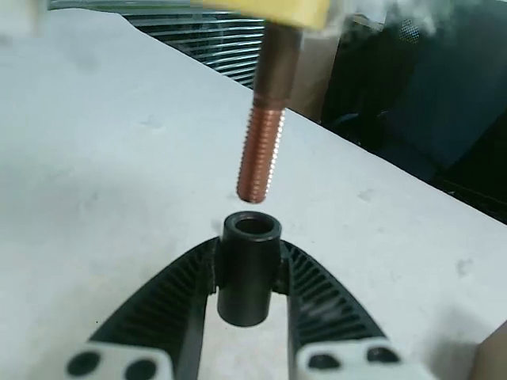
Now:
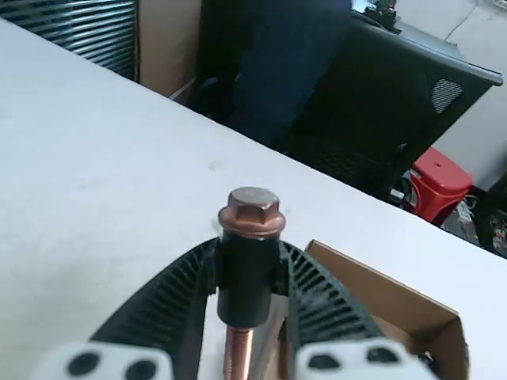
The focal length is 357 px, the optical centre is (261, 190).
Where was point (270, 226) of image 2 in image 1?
moved
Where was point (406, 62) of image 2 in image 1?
out of view
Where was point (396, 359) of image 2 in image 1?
on the gripper
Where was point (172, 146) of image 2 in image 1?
[316, 170]
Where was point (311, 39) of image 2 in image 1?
[496, 60]
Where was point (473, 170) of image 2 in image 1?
out of view
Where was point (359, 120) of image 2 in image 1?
out of view
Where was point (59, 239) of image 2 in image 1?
hidden
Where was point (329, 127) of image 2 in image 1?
[491, 172]
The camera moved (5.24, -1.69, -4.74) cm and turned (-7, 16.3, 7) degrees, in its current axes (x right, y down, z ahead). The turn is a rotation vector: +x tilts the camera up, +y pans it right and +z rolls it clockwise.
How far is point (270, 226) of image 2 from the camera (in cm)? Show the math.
Same point in image 1: it moved, so can't triangulate
Depth ≈ 11.6 cm
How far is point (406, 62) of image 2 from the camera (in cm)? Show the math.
Same point in image 1: out of view, so can't triangulate
Depth ≈ 52.0 cm
